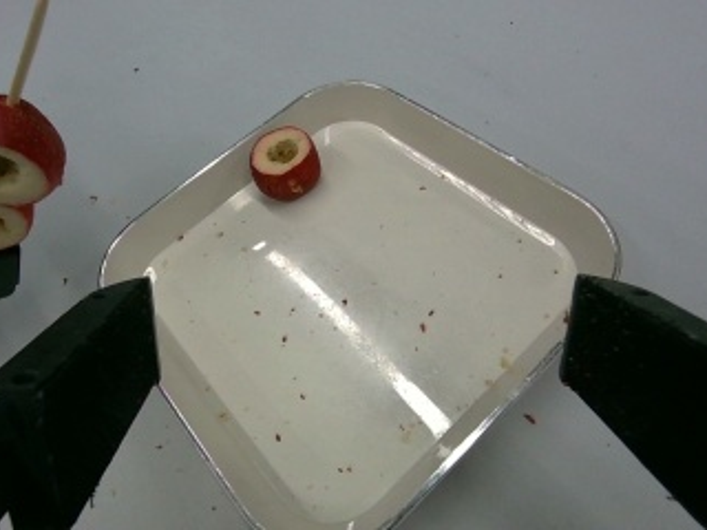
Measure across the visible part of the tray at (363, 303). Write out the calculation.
True size: about 15.1 cm
Edge pixels: (197, 445), (480, 141)
Size in the image = sqrt((480 - 197)^2 + (445 - 141)^2) = 415 px
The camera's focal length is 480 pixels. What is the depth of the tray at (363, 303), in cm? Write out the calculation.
Depth = focal length * true size / size in the image = 480 * 15.1 / 415 = 17.5 cm
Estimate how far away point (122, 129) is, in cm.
26.5
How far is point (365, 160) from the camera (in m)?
0.21
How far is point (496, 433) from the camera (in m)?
0.15
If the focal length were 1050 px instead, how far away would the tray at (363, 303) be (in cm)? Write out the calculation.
Depth = focal length * true size / size in the image = 1050 * 15.1 / 415 = 38.2 cm
